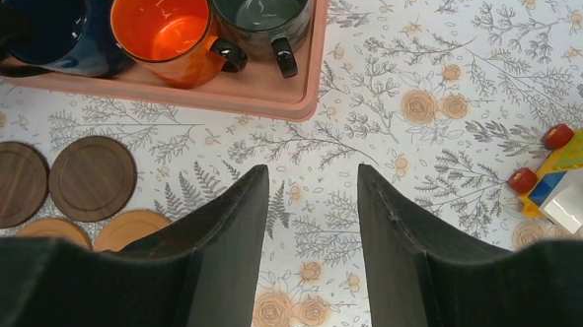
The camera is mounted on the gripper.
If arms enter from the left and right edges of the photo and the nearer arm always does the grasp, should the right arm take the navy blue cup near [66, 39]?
no
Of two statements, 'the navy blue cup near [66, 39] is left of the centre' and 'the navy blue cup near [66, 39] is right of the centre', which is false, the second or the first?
the second
